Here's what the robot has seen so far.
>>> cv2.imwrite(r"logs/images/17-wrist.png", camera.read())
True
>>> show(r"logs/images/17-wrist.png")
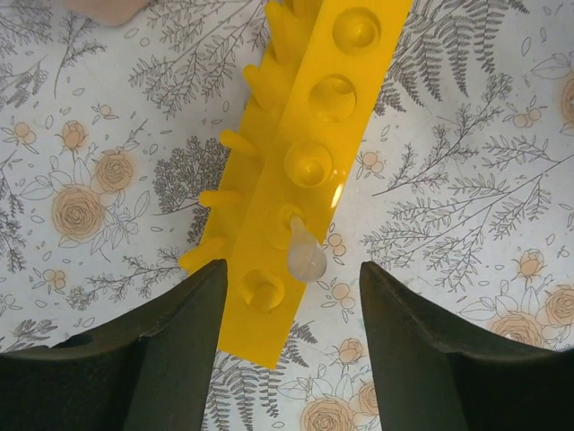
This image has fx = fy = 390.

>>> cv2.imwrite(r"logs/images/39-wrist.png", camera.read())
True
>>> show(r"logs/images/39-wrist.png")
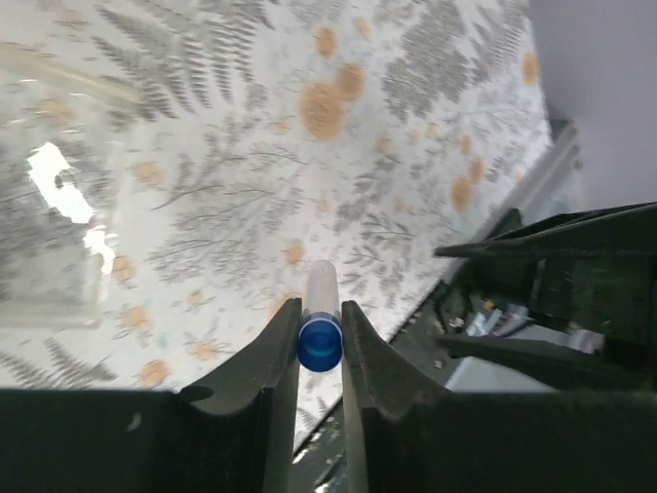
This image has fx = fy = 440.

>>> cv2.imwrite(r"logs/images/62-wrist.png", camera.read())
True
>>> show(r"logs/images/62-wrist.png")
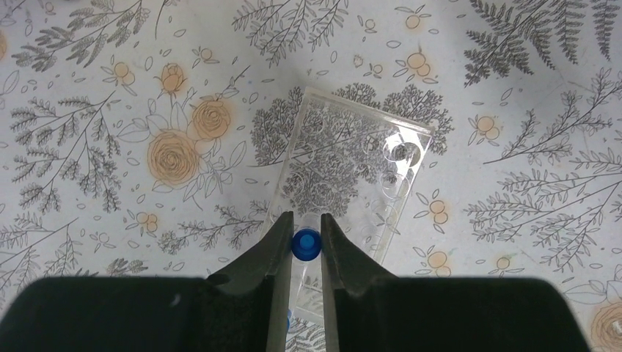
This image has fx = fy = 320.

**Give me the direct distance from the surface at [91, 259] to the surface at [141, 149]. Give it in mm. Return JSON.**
{"value_mm": 98}

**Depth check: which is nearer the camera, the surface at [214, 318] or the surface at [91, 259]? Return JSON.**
{"value": "surface at [214, 318]"}

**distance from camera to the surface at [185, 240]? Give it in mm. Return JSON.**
{"value_mm": 232}

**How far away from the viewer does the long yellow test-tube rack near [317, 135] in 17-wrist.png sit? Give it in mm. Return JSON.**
{"value_mm": 178}

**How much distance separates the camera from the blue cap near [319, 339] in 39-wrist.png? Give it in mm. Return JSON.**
{"value_mm": 125}

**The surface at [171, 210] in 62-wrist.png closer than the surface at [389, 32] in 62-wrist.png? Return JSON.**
{"value": false}

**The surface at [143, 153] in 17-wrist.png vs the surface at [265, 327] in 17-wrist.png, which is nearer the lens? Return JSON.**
{"value": "surface at [265, 327] in 17-wrist.png"}

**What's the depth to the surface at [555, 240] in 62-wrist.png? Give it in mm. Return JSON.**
{"value_mm": 205}

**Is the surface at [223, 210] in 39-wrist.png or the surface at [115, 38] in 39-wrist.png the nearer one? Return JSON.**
{"value": "surface at [115, 38] in 39-wrist.png"}

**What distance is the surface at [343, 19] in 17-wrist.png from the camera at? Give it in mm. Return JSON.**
{"value_mm": 176}

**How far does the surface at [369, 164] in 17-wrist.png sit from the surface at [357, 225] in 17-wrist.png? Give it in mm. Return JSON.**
{"value_mm": 43}

